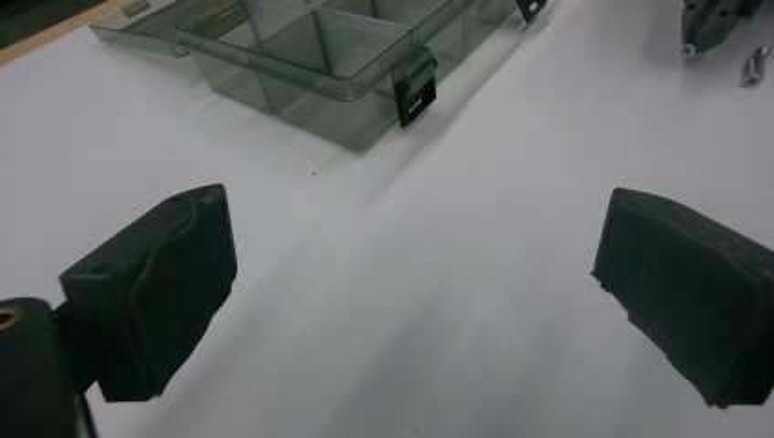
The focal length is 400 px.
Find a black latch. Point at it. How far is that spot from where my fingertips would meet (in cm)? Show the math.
Where the fingertips would meet: pixel (423, 241), depth ≈ 11.2 cm
Black latch: pixel (411, 70), depth ≈ 17.9 cm
Ahead = object depth - fingertip depth = 17.9 - 11.2 = 6.7 cm
Right of the fingertips ≈ 0.1 cm
Down from the fingertips ≈ -7.4 cm
Straight-line distance = √(ahead² + right² + down²) = √(6.7² + 0.1² + (-7.4)²) = 10.0 cm
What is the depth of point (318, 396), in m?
0.125
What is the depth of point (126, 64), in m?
0.284
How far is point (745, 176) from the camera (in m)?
0.160
